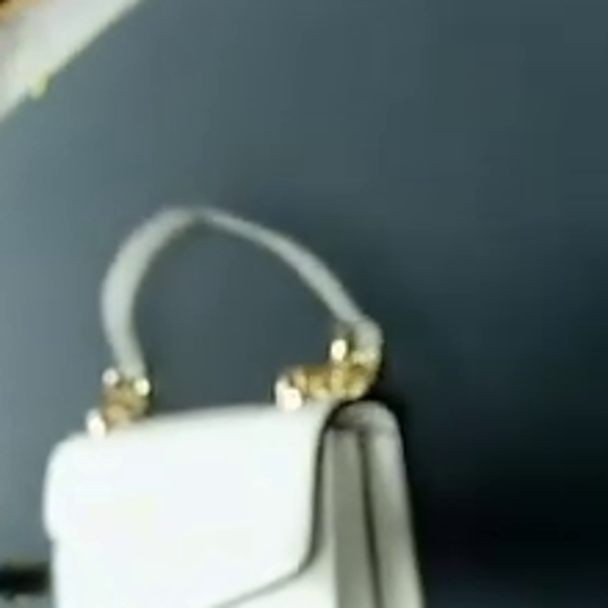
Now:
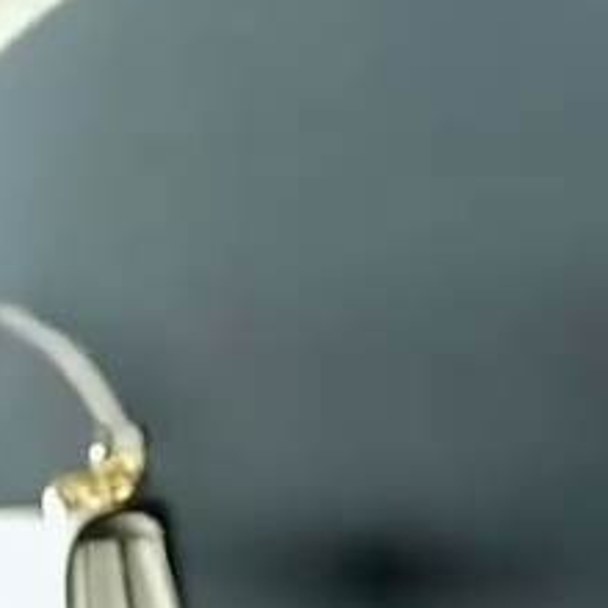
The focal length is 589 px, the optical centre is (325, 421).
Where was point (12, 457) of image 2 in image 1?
[200, 368]
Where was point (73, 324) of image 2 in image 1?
[287, 226]
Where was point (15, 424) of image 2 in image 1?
[212, 332]
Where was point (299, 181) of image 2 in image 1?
[539, 86]
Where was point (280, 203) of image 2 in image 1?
[521, 105]
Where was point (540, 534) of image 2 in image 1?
out of view
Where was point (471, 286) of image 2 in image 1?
out of view
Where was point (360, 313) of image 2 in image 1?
out of view
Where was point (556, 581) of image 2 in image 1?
out of view
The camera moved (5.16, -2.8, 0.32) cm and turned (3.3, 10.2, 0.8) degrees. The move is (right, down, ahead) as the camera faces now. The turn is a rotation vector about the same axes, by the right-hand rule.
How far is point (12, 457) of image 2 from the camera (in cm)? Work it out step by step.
Same point in image 1: (200, 368)
Lens distortion: too large to triangulate
Depth: about 27.1 cm
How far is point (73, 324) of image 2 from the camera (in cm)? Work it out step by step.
Same point in image 1: (287, 226)
Lens distortion: too large to triangulate
Depth: about 24.7 cm
